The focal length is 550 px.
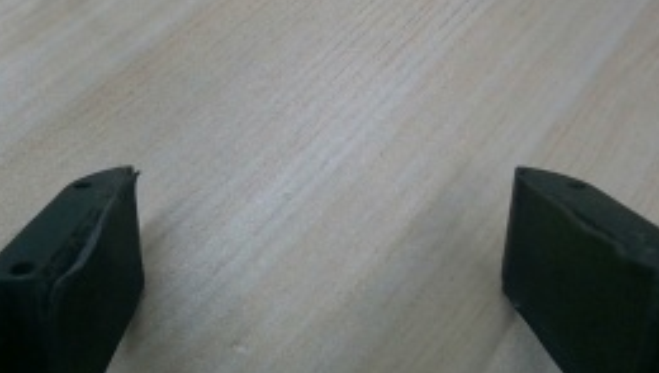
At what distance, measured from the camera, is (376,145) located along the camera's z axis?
0.406 feet

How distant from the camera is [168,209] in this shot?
0.367 ft

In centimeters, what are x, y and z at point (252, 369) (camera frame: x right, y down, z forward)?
(-1.4, 3.3, 10.1)

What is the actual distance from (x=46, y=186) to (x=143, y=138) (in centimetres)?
2.2

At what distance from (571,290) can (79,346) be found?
6.6cm

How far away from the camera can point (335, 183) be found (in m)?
0.12

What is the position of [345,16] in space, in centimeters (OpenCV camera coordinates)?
(0.4, -4.3, 13.8)

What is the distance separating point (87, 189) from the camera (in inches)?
3.14

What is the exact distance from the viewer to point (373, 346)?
0.347 ft

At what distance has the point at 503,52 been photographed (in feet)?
0.46

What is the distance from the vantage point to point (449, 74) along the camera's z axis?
13.4cm

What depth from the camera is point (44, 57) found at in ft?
0.40

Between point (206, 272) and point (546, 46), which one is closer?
point (206, 272)

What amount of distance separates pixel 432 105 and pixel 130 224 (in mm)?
75

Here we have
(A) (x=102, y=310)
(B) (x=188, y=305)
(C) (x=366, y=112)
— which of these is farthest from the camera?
(C) (x=366, y=112)

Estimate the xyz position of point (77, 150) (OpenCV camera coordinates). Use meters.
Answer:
(-0.055, -0.008, 0.114)

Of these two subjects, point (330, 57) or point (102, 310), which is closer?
point (102, 310)

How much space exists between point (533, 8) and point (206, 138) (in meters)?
0.09

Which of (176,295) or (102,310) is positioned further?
(176,295)

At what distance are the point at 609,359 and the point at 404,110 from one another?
0.229 feet

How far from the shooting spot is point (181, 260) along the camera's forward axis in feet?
0.35

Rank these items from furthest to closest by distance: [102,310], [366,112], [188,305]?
[366,112] > [188,305] > [102,310]
